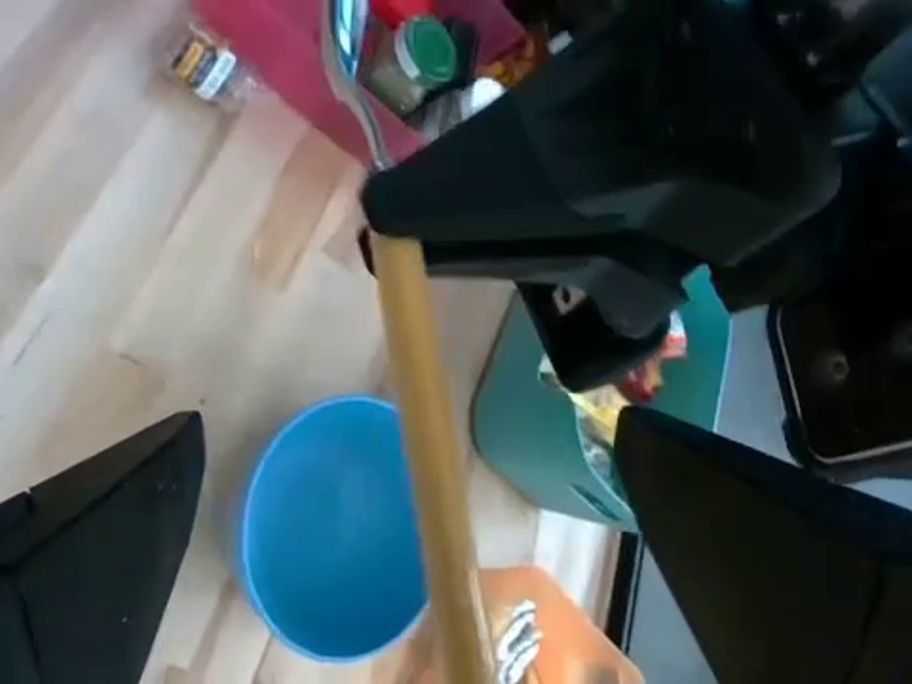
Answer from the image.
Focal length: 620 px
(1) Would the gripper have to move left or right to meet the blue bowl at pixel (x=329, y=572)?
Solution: left
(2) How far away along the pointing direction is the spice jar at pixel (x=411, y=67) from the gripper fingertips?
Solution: roughly 34.0 cm
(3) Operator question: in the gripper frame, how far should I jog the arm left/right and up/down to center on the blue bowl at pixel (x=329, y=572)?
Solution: left by 3.6 cm and down by 23.1 cm
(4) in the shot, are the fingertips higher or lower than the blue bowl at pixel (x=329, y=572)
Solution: higher
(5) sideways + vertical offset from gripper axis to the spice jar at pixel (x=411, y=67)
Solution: right by 1.7 cm and up by 7.9 cm
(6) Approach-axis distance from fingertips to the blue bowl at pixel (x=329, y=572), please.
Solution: roughly 23.1 cm
